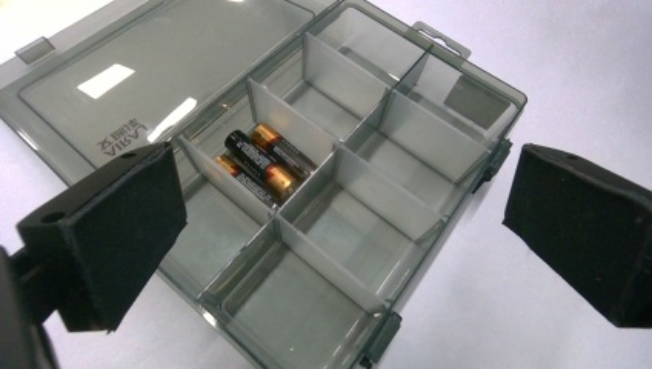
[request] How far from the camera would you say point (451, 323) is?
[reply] 17.6 cm
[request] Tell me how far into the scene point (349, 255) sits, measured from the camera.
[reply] 18.7 cm
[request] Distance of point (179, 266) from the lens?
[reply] 17.7 cm
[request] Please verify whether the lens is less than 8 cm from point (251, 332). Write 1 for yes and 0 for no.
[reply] 0
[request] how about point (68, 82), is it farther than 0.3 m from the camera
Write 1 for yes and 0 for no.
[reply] 0
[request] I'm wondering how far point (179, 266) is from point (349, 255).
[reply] 9.2 cm
